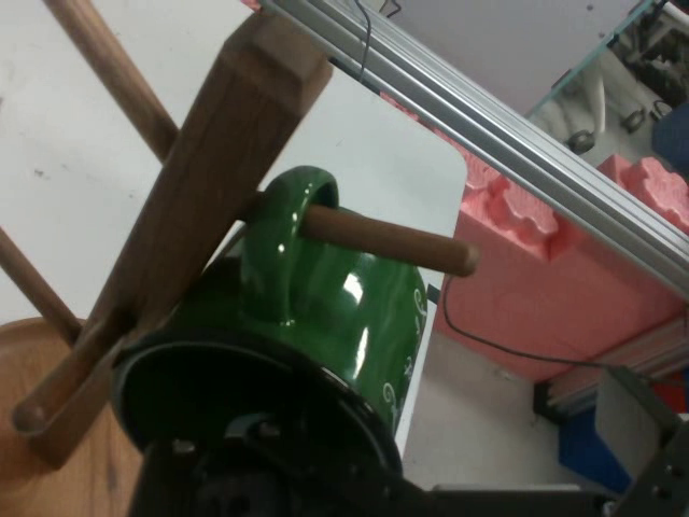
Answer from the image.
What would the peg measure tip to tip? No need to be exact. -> 0.05 m
